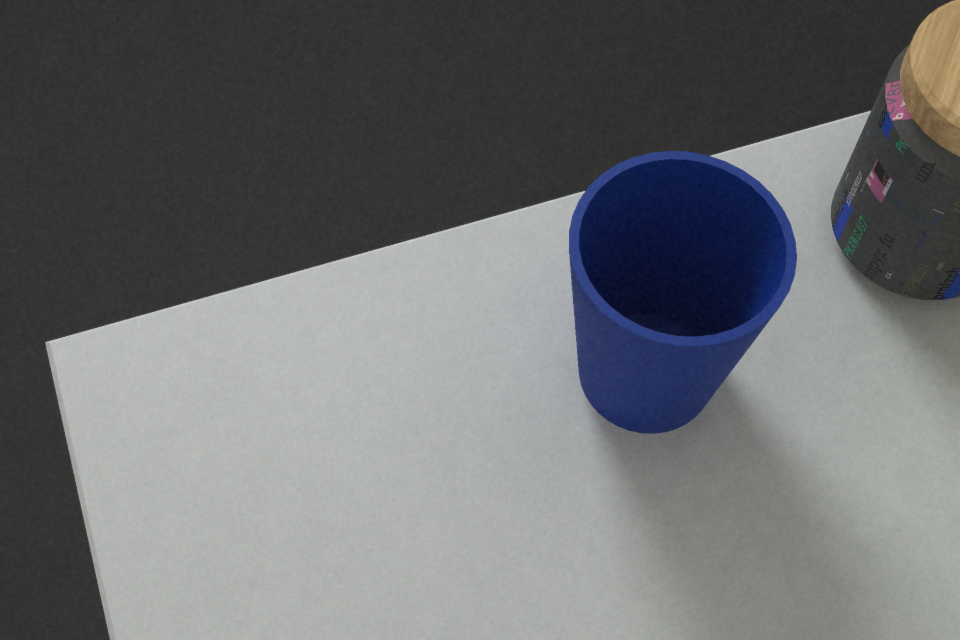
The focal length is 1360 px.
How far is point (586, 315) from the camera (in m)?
0.399
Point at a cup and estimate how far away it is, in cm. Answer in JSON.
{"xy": [672, 278], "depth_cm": 45.4}
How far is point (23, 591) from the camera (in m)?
1.147
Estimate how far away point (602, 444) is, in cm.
45.4
